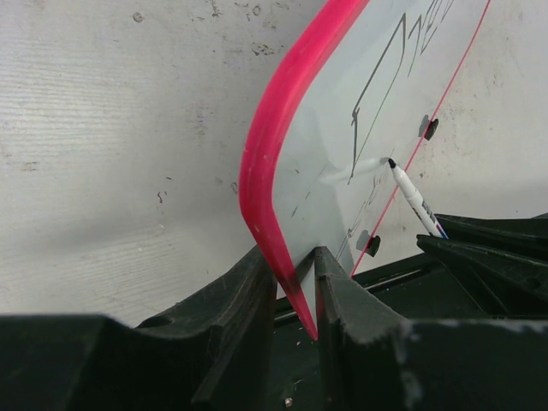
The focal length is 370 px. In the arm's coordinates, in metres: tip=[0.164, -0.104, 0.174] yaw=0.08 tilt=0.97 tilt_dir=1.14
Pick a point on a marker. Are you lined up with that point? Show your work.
Marker: pixel (414, 199)
Where the gripper would land if lowered vertically: (172, 216)
Offset right in the image ≈ 0.125 m
Offset up in the image ≈ 0.016 m
Image right, in the arm's axes = (cos(yaw), sin(yaw)) = (cos(0.08), sin(0.08)) = (0.997, 0.080)
Image up, in the arm's axes = (-sin(yaw), cos(yaw)) = (-0.080, 0.997)
Move = offset right · image right + offset up · image up = 0.125 · (0.997, 0.080) + 0.016 · (-0.080, 0.997) = (0.123, 0.026) m
Target = tip + move = (0.164, -0.104) + (0.123, 0.026) = (0.287, -0.078) m
Length of the move = √(0.123² + 0.026²) = 0.126 m
Lined up (within 0.02 m)? 0.126 ≥ 0.02, so no
